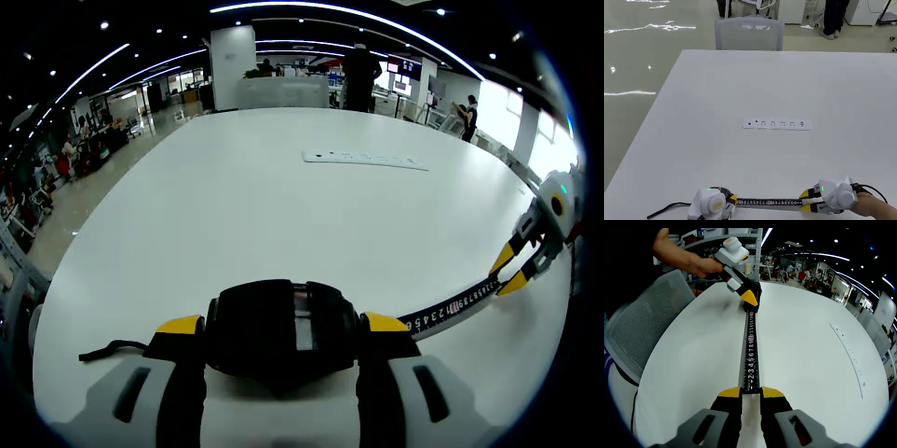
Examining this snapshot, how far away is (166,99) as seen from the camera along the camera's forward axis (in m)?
3.830

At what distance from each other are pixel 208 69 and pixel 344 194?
5798mm

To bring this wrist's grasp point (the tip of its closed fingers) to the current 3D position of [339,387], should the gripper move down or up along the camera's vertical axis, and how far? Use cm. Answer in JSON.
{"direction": "down", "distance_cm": 6.0}

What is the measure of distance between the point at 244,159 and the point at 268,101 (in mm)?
613

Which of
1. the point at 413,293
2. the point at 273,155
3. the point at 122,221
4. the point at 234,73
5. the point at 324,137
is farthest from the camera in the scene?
the point at 234,73

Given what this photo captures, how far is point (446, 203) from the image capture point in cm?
26.9

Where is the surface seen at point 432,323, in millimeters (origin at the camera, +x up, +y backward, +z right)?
(-88, -125, 133)

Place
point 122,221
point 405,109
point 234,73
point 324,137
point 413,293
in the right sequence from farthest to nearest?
point 234,73 > point 405,109 > point 324,137 > point 122,221 > point 413,293

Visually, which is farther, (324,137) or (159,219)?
(324,137)

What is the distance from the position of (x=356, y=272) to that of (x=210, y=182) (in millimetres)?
258

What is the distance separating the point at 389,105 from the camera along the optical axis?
2432mm

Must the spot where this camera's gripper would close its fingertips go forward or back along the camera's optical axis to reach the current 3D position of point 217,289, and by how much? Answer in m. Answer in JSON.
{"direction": "forward", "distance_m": 0.050}

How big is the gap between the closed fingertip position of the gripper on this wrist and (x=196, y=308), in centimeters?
9.3

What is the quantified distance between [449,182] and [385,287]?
360 millimetres

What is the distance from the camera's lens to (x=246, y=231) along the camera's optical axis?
21.9 cm

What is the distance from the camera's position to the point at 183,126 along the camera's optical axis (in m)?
0.636

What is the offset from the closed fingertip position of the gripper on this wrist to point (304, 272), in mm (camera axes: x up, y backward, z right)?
(16, -66, 12)

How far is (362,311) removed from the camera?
150mm

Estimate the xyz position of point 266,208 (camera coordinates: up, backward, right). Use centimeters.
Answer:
(2.4, -24.8, -2.7)

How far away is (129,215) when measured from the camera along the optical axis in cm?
24.3

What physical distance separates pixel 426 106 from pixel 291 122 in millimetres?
4179

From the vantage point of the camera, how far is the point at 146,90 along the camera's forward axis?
3.282 meters

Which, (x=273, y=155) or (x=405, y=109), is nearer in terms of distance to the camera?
(x=273, y=155)

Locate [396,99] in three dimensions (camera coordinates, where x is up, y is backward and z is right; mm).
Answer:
(2154, -2377, 1834)

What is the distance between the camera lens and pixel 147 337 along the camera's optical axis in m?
0.122

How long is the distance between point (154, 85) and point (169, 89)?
52.3cm

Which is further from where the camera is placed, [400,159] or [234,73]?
[234,73]
